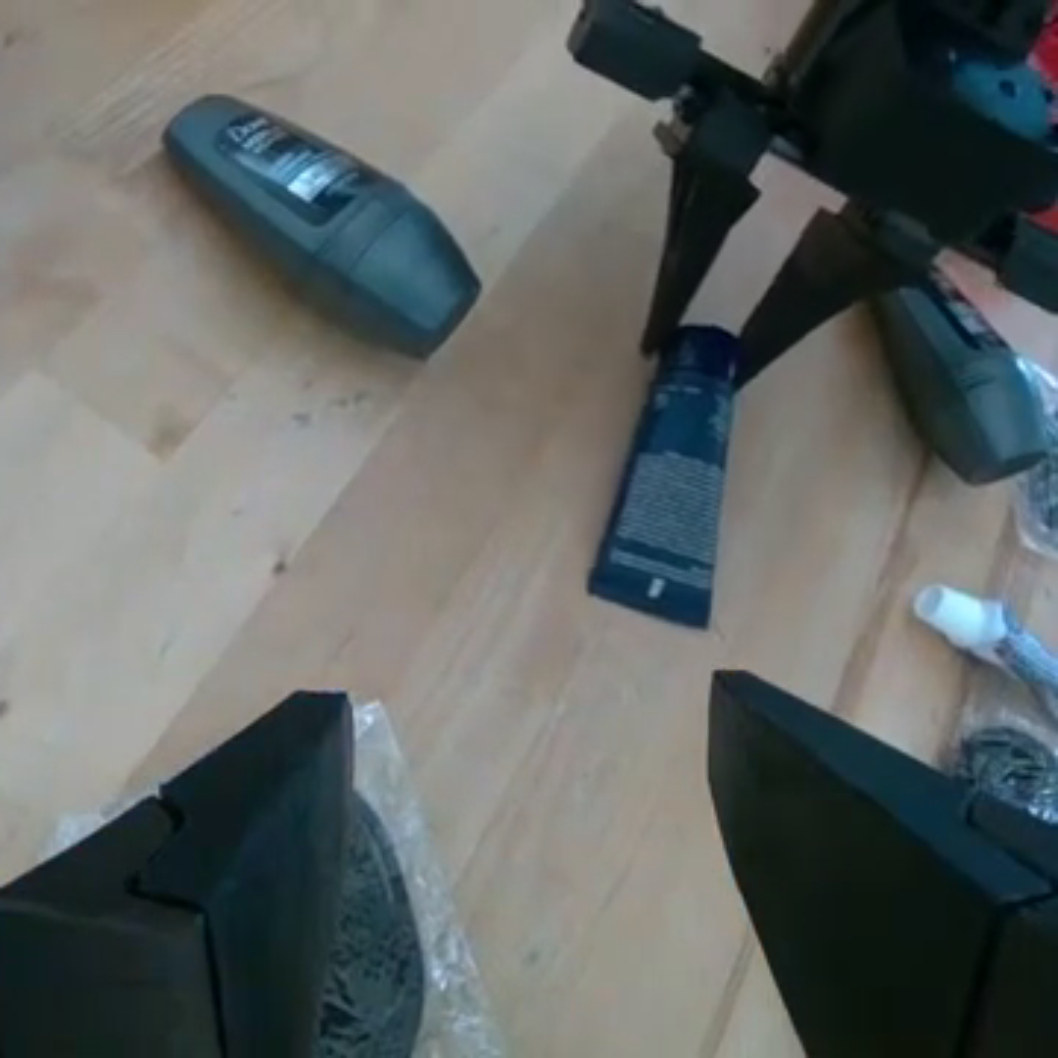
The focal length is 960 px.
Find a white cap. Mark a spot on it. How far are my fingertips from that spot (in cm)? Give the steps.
Where the fingertips would meet: pixel (525, 705), depth ≈ 11.0 cm
White cap: pixel (968, 618), depth ≈ 35.6 cm
Forward = object depth - fingertip depth = 35.6 - 11.0 = 24.6 cm
Right of the fingertips ≈ 19.0 cm
Down from the fingertips ≈ 1.1 cm
Straight-line distance = √(forward² + right² + down²) = √(24.6² + 19.0² + 1.1²) = 31.1 cm
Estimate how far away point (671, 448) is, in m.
0.332
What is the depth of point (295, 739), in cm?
8.7
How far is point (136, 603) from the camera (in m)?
0.268
